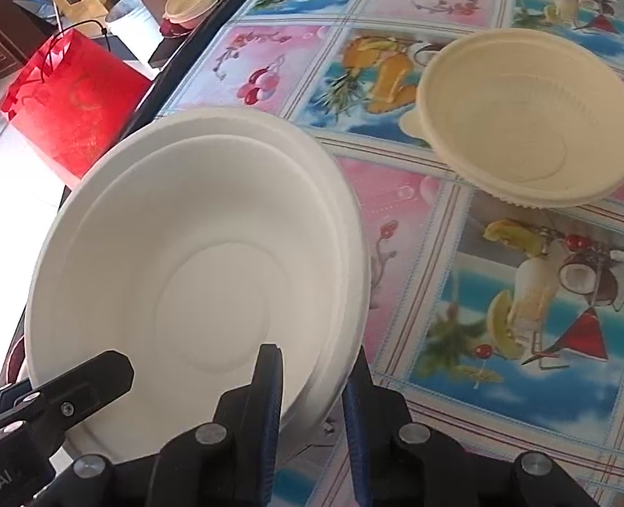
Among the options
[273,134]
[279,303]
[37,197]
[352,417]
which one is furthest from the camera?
[37,197]

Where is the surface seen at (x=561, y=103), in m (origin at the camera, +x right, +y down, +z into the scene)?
(0.180, -0.107, 0.236)

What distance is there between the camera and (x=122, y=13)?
1466 millimetres

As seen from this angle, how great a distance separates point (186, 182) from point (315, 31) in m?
0.257

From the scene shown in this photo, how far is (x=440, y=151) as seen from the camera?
20.4cm

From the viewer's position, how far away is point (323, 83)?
31.2cm

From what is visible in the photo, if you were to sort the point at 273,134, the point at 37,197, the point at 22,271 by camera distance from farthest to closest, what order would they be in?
the point at 37,197 > the point at 22,271 > the point at 273,134

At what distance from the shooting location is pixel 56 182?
1.640m

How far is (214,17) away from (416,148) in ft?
1.043

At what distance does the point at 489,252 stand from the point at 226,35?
1.153 ft

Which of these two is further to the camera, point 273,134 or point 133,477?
point 273,134

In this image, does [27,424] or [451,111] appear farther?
[451,111]

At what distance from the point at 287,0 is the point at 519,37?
0.273 m

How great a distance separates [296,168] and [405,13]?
0.917ft

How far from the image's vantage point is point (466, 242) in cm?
22.7

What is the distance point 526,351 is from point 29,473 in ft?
0.735

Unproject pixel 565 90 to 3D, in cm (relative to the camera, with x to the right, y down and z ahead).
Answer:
(17.8, -11.4, 22.7)

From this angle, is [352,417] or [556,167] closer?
[352,417]

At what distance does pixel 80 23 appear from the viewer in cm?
165.1

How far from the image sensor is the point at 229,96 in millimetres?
342

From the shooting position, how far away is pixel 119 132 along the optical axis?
37.2 cm

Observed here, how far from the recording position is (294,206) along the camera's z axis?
0.511 feet

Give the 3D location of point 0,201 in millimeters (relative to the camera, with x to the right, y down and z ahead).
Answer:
(-1776, -295, 1799)
